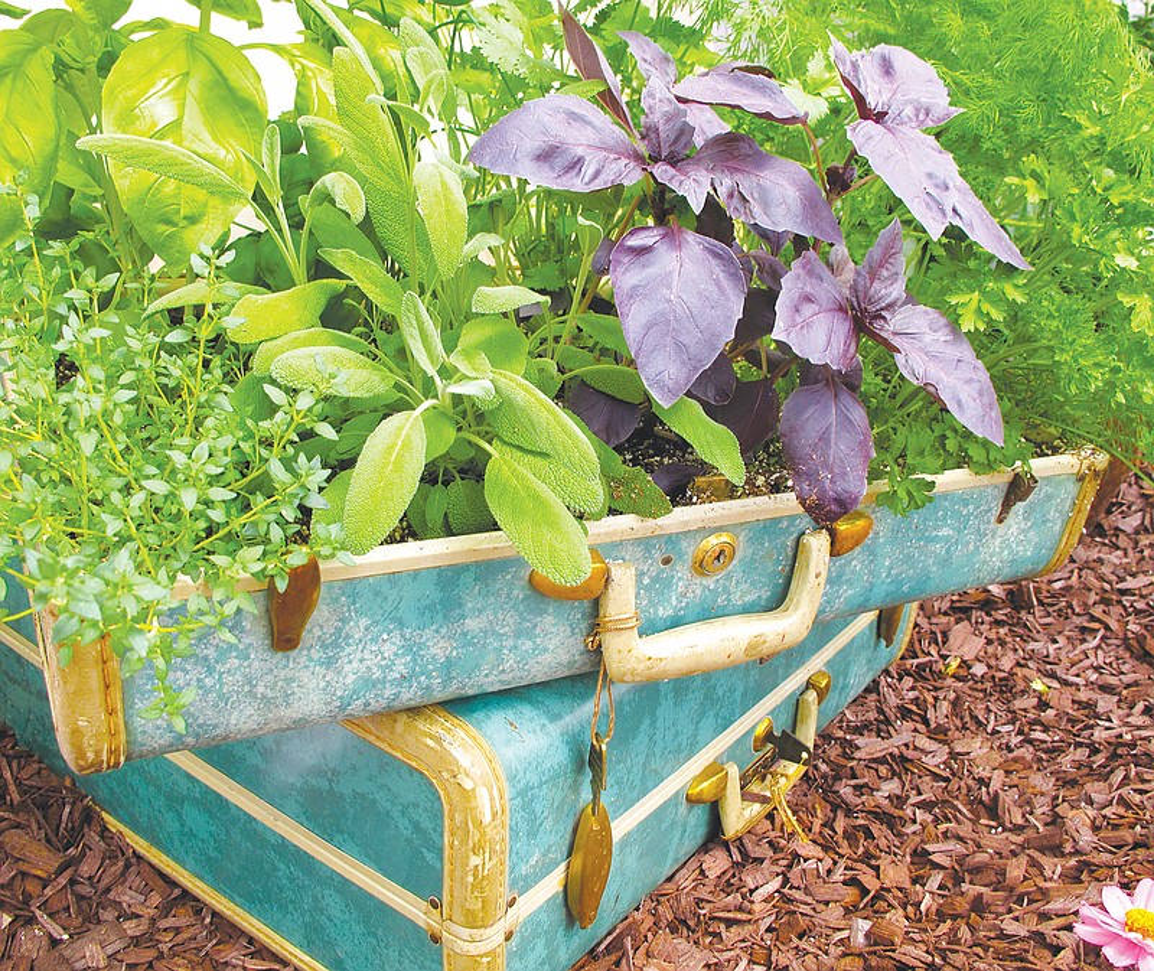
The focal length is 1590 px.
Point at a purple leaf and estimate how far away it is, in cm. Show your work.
Location: (675, 303)
Endpoints: (672, 224), (678, 397)
Span in pixels = sqrt((678 - 672)^2 + (397 - 224)^2) = 173 px
Physical span ≈ 7.6 cm
Depth = focal length * physical span / span in pixels = 1590 * 7.6 / 173 = 69.8 cm
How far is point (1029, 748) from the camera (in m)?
1.149
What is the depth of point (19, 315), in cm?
69.6
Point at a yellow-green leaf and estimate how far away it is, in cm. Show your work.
Location: (192, 120)
Endpoints: (181, 264), (186, 31)
Span in pixels = sqrt((186 - 181)^2 + (264 - 31)^2) = 233 px
Physical span ≈ 11.0 cm
Depth = focal length * physical span / span in pixels = 1590 * 11.0 / 233 = 75.1 cm
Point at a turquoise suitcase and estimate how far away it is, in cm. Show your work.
Location: (537, 634)
Endpoints: (61, 712), (1091, 495)
Span in pixels = sqrt((1091 - 61)^2 + (712 - 495)^2) = 1053 px
Physical span ≈ 51.8 cm
Depth = focal length * physical span / span in pixels = 1590 * 51.8 / 1053 = 78.2 cm
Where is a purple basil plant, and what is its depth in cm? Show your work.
Location: (778, 209)
Endpoints: (561, 15), (998, 443)
Span in pixels = sqrt((998 - 561)^2 + (443 - 15)^2) = 612 px
Physical span ≈ 28.6 cm
Depth = focal length * physical span / span in pixels = 1590 * 28.6 / 612 = 74.3 cm
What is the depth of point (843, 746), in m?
1.137
